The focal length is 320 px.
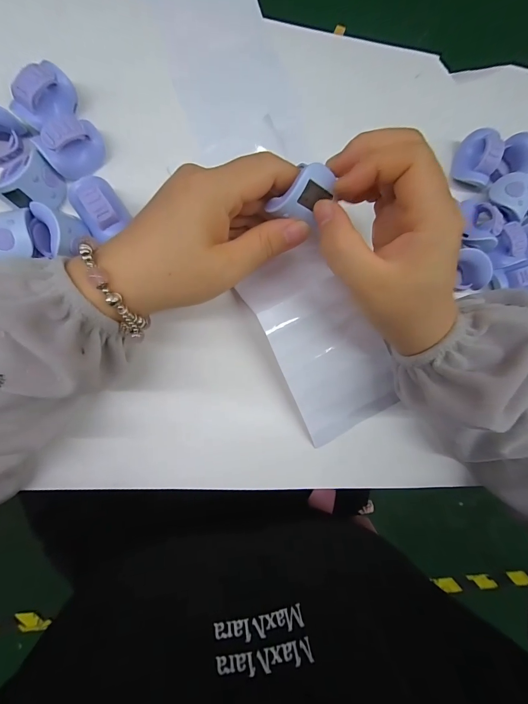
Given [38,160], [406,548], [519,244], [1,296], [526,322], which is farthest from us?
[406,548]

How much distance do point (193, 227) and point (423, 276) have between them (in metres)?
0.125

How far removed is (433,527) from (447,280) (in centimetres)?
118.3

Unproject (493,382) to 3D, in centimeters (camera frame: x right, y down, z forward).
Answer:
(12.8, 1.7, 17.9)

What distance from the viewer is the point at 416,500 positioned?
1097mm

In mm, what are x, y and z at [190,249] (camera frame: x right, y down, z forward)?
(-38, -53, 167)

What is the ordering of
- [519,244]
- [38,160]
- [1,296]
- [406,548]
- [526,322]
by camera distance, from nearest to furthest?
1. [1,296]
2. [526,322]
3. [38,160]
4. [519,244]
5. [406,548]

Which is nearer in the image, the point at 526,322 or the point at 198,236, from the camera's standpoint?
the point at 198,236

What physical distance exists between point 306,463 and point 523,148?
31.5cm

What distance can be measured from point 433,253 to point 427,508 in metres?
1.179

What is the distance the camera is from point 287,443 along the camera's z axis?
10.28 inches

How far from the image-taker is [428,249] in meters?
0.168

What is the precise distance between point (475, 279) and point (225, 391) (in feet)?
0.733

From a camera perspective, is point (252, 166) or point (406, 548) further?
point (406, 548)

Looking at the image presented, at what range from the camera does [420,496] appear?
3.603 ft

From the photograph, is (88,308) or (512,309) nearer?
(88,308)

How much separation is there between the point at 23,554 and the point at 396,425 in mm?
447

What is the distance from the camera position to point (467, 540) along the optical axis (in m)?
1.024

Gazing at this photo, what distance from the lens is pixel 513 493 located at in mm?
237

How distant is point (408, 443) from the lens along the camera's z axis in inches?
10.87

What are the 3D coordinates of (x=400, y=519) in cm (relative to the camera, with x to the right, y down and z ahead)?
(47.4, 58.0, 111.1)

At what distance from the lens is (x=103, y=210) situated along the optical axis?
20.9 cm

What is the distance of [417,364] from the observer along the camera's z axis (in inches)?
8.12
